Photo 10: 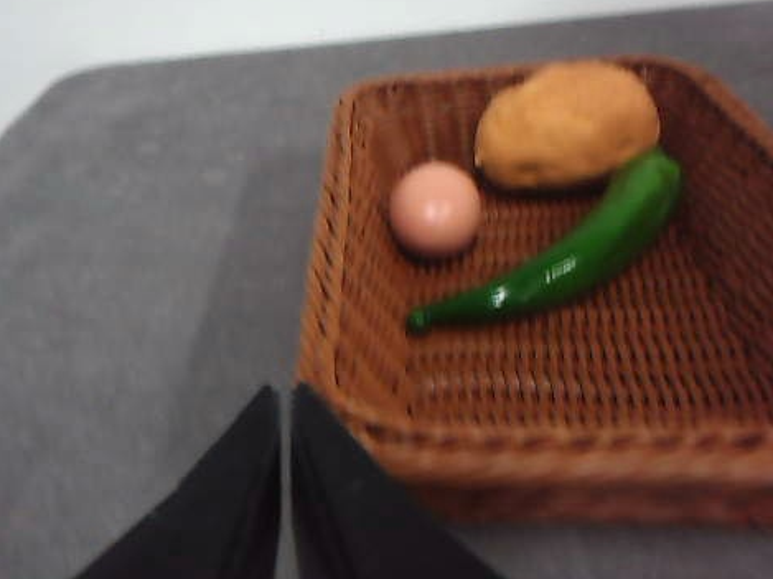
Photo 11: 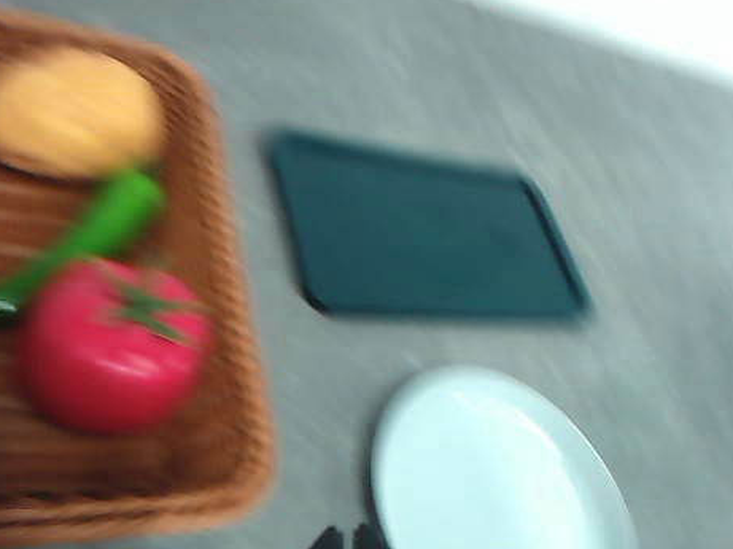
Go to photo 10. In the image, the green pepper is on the right.
